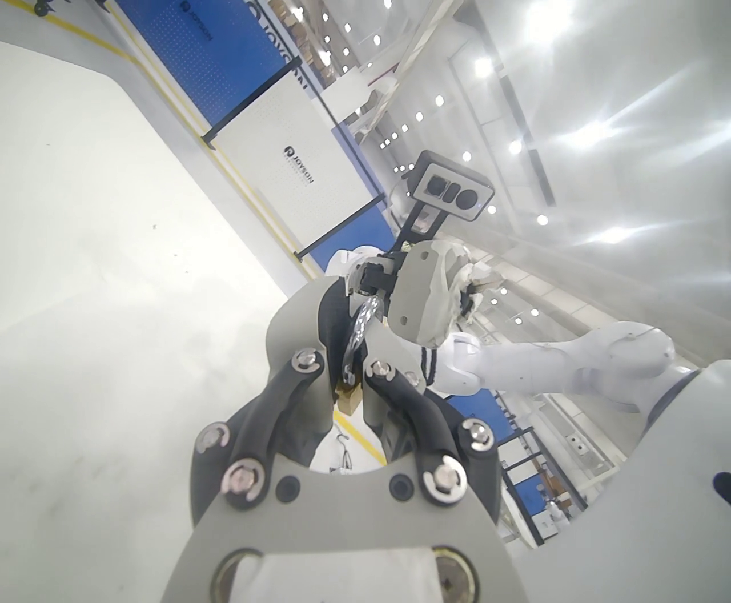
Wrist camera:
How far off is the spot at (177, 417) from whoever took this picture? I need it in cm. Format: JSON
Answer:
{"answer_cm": 24.9}
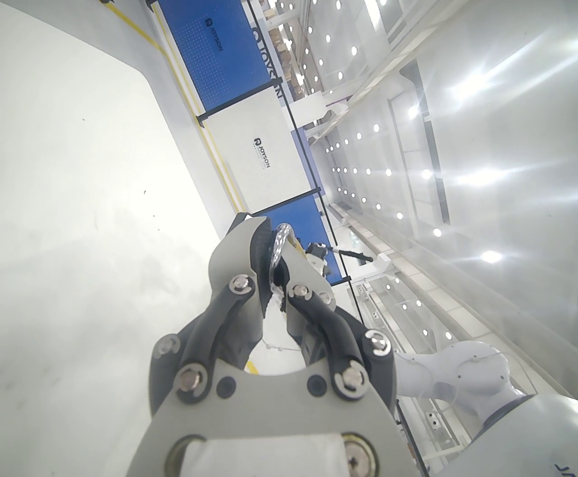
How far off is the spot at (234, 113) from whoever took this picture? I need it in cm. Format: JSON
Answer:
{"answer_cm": 265.8}
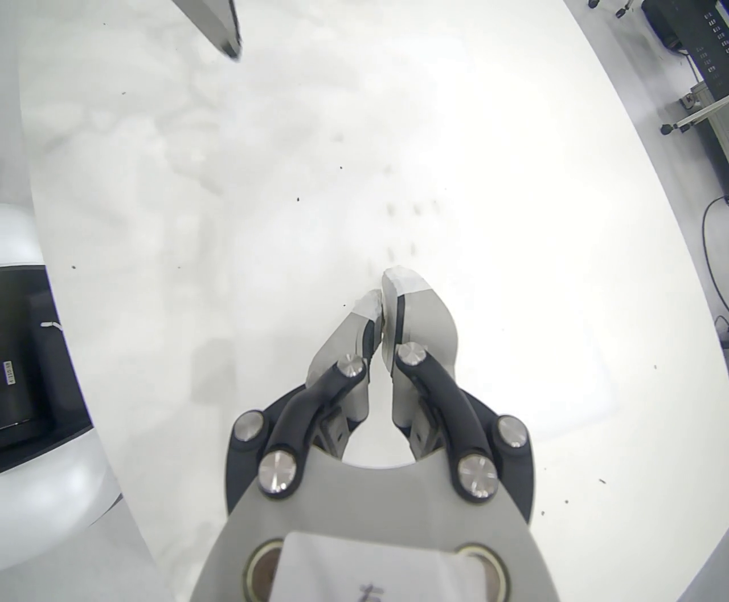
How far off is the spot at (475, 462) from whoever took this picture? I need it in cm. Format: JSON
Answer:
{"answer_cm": 6.1}
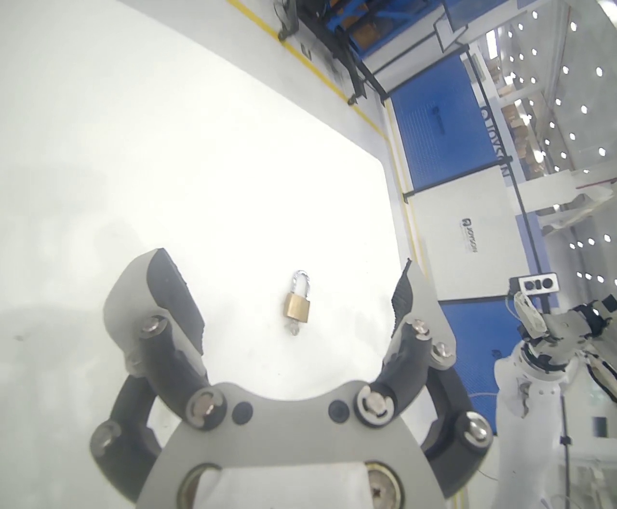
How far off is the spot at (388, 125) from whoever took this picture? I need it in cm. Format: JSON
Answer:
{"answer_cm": 308.6}
